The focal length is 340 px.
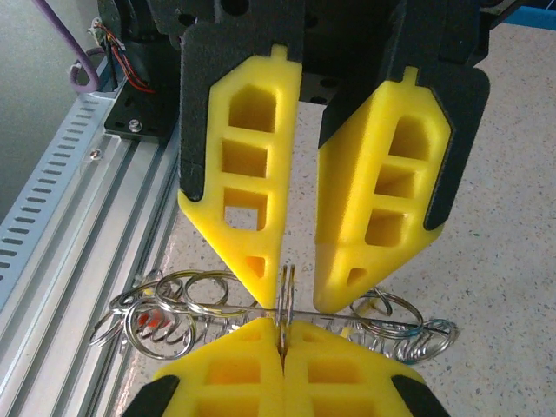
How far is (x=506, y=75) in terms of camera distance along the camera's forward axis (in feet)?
1.540

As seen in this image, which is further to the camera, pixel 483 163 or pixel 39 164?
pixel 483 163

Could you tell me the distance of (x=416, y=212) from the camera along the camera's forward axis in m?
0.086

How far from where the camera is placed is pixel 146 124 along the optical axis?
0.363 meters

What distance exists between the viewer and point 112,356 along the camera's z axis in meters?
0.263

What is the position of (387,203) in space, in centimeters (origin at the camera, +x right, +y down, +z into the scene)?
(2.7, -0.2, 8.5)

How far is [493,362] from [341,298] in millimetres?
271

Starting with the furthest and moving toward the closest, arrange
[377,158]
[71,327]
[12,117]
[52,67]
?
[52,67] > [12,117] > [71,327] > [377,158]

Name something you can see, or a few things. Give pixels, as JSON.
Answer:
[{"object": "keyring", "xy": [226, 307]}]

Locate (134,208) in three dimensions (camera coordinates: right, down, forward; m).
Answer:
(-0.140, -0.004, 0.326)

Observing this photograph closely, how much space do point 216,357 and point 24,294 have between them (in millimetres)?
291

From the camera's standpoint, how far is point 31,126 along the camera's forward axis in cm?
36.6

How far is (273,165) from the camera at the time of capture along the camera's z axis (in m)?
0.079

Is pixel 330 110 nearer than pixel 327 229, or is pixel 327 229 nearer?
pixel 327 229

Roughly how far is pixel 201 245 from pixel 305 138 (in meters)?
0.168

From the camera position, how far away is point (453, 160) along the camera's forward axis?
0.083 m

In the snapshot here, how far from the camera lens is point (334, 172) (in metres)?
0.104
